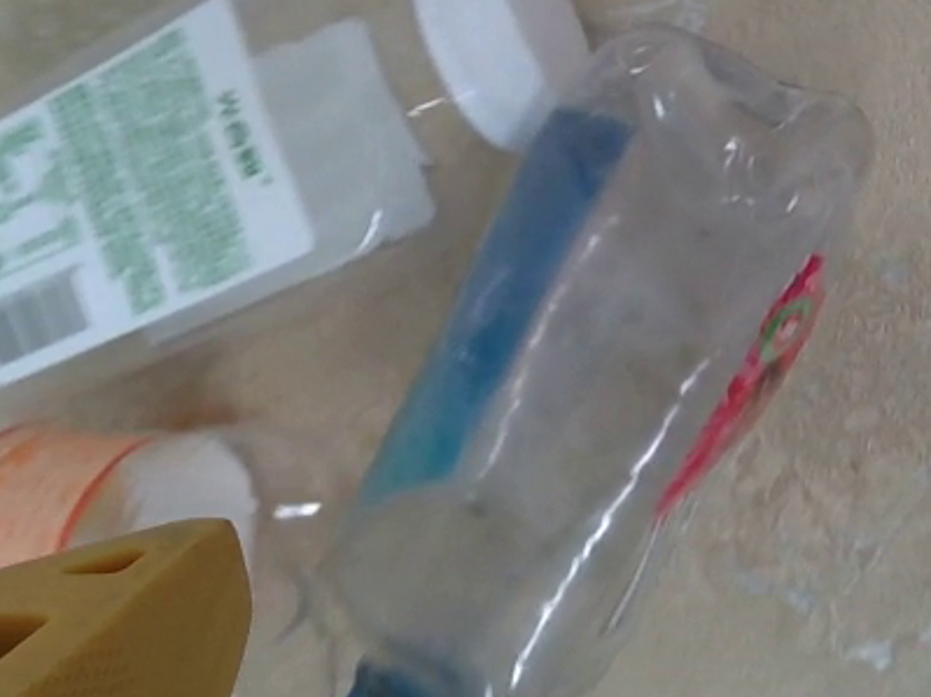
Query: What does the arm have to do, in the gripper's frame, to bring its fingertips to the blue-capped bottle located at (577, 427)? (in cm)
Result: left: 0.6 cm; down: 2.4 cm; forward: 5.3 cm
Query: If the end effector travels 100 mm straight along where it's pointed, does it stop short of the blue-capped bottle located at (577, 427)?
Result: no
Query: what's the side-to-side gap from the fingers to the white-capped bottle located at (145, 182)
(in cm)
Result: left: 9.4 cm
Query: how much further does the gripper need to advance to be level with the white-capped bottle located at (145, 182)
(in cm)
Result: 9.8 cm
